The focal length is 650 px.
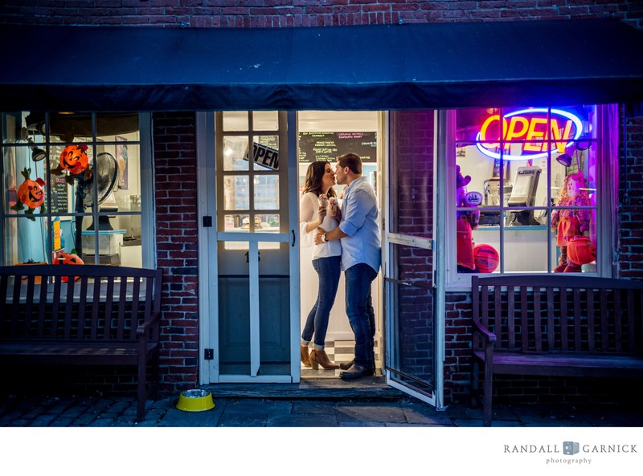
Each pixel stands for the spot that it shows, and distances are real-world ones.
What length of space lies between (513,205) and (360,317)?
1.74m

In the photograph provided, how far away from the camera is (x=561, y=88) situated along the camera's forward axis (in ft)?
15.0

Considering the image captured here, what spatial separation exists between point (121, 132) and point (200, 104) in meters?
1.52

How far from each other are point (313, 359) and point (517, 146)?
112 inches

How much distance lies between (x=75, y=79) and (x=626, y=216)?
15.0 feet

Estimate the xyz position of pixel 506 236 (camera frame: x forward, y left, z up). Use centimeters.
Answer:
(580, -165, 1)

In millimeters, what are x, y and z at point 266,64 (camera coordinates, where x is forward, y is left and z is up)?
(4879, 413, 1303)

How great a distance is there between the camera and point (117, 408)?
5.52m

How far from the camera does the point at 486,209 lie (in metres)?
5.76

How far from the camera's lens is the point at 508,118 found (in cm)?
577

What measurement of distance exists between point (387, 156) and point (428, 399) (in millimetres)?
2219

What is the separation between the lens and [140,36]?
5434 mm

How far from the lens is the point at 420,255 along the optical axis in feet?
19.0

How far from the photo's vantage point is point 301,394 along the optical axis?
5840 mm

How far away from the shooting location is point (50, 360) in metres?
5.21

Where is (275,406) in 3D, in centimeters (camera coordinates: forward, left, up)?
(564, 40, -147)

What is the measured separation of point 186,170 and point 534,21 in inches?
128

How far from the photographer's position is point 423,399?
5.65 m
